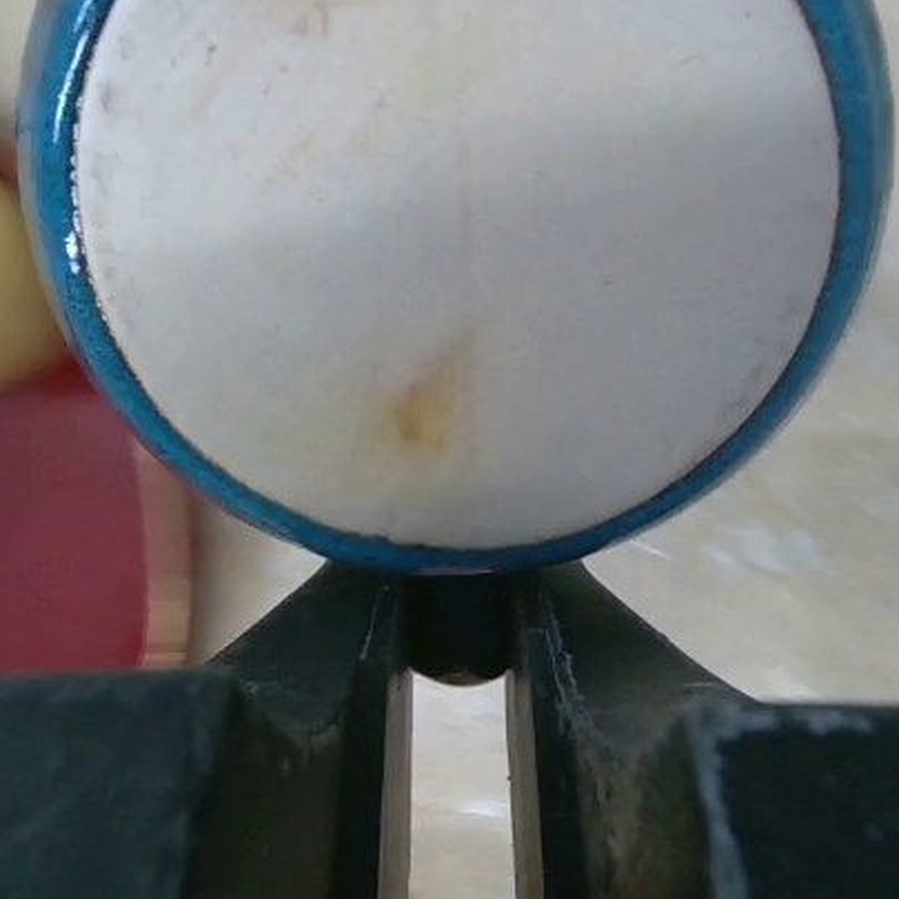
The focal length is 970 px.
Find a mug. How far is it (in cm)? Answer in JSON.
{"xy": [456, 98], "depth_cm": 7.4}
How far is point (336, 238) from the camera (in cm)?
7.7
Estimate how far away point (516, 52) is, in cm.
7.3
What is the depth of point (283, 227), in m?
0.08
